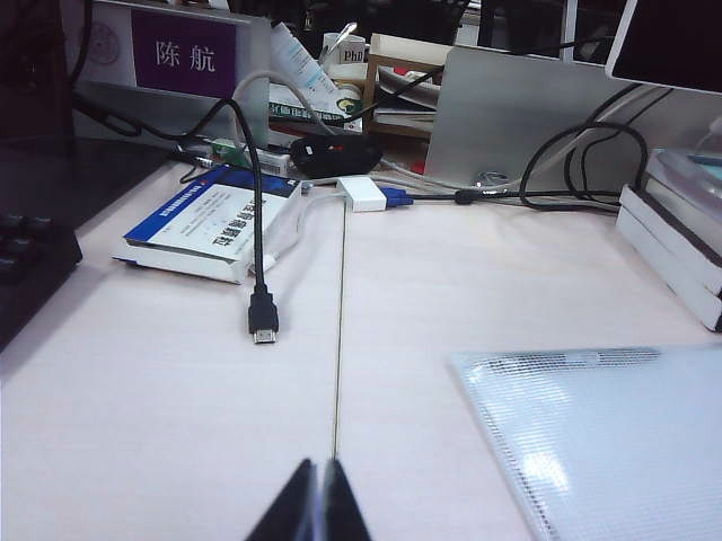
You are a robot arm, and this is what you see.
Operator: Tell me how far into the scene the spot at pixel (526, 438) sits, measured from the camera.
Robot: 12.2 inches
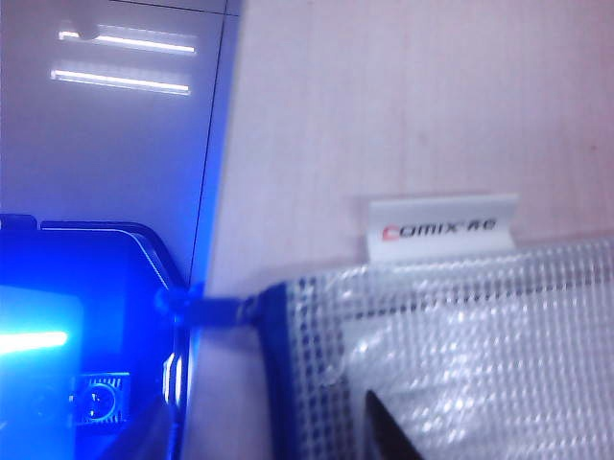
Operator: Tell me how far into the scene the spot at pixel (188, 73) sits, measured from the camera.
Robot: 33.2 inches
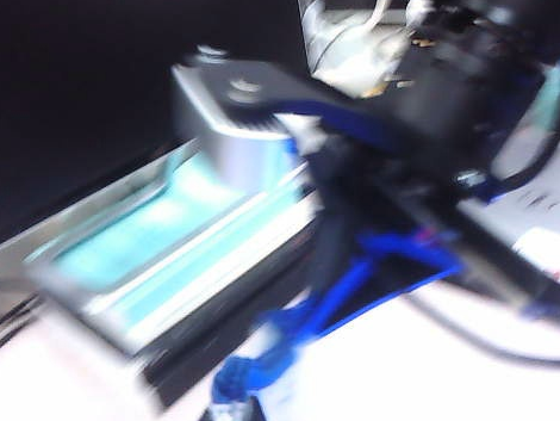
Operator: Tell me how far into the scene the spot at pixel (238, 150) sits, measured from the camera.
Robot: 6.8 inches
